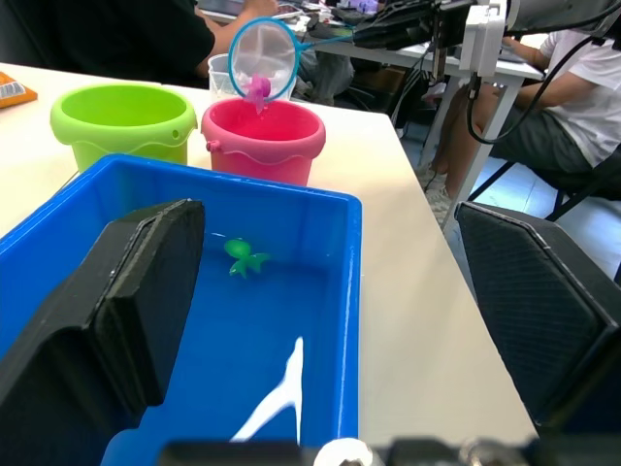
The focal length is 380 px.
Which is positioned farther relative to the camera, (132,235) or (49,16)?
(49,16)

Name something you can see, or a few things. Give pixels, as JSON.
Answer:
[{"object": "seated person", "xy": [571, 88]}]

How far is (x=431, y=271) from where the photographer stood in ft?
1.177

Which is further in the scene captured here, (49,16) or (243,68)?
(49,16)

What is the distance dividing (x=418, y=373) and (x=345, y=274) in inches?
4.06

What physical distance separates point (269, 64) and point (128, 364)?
0.344 metres

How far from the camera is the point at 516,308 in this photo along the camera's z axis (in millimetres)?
74

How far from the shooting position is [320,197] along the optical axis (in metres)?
0.276

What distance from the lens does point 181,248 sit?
79 millimetres

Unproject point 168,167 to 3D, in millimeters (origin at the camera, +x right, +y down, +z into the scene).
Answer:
(-105, -47, 283)

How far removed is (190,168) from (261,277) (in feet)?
0.323

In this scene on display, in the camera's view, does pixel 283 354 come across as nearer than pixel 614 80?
Yes

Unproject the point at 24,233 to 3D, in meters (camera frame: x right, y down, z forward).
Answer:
(-0.157, 0.001, 0.208)

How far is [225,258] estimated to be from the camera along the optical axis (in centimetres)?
31.0

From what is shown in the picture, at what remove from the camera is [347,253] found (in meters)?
0.233

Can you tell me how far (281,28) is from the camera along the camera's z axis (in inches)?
13.16

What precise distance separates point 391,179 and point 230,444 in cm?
47.2

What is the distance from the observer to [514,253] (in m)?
0.075
